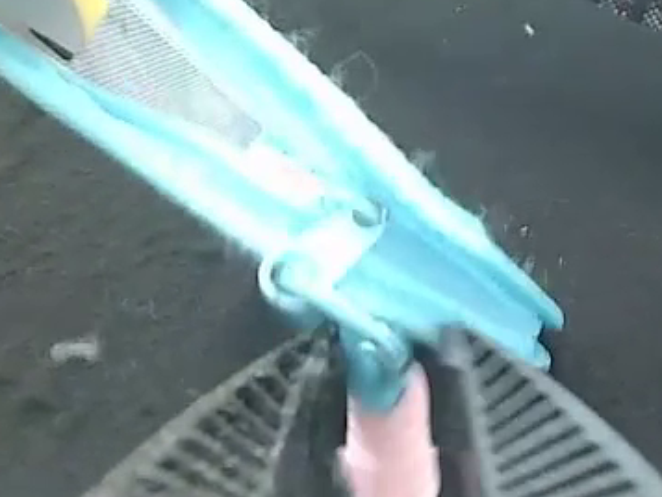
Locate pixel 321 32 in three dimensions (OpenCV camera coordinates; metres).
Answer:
(-0.005, -0.116, 0.447)

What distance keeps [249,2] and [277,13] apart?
19 mm

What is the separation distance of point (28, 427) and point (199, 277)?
7.7 cm

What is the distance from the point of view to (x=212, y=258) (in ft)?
1.076

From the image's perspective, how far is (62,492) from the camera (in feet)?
0.859

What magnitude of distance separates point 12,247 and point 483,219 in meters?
0.184

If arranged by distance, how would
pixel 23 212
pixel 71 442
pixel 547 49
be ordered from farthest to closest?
1. pixel 547 49
2. pixel 23 212
3. pixel 71 442

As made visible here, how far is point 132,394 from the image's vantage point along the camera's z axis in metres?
0.285

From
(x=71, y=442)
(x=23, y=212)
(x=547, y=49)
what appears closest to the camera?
(x=71, y=442)

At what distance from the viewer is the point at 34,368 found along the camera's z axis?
0.291 meters

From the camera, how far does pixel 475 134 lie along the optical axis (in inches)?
15.44

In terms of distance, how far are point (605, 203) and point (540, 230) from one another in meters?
0.038

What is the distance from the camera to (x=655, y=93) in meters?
0.423

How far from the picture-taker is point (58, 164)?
1.186 ft

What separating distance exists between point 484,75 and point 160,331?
0.722ft

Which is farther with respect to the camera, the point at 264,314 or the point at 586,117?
the point at 586,117

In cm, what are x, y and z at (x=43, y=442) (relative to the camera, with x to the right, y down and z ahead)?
(-8.8, 5.9, 27.3)

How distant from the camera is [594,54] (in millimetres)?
446

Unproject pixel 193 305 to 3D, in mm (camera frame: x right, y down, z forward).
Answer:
(-49, 20, 312)

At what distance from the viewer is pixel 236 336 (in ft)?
0.994

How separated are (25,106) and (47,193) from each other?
0.201 ft

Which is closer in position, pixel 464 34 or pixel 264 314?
pixel 264 314

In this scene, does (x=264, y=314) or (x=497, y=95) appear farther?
(x=497, y=95)
